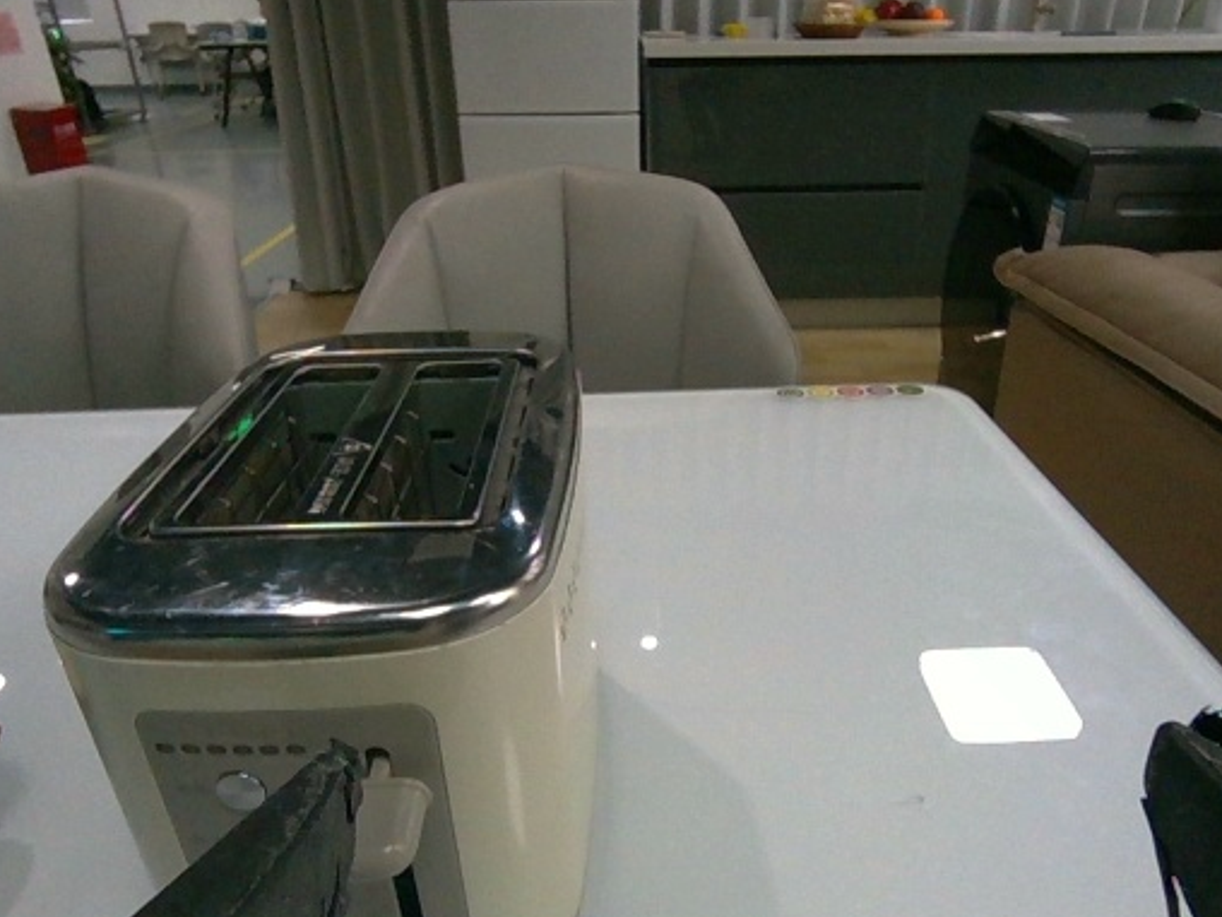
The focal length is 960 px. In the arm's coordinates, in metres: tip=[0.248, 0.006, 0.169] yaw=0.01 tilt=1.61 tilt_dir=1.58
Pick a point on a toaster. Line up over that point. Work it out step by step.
Toaster: at (347, 651)
Where the gripper would land: below the image
Gap right in the image ≈ -0.087 m
Gap up in the image ≈ 0.132 m
Image right, in the arm's axes = (cos(yaw), sin(yaw)) = (cos(0.01), sin(0.01)) = (1.000, 0.010)
Image up, in the arm's axes = (-sin(yaw), cos(yaw)) = (-0.010, 1.000)
Move = gap right × image right + gap up × image up = -0.087 × (1.000, 0.010) + 0.132 × (-0.010, 1.000) = (-0.088, 0.131) m
Goal = tip + move = (0.248, 0.006) + (-0.088, 0.131) = (0.160, 0.137) m
Length of the move = √((-0.088)² + 0.131²) = 0.158 m
Lined up already (within 0.02 m)? 0.158 ≥ 0.02, so no
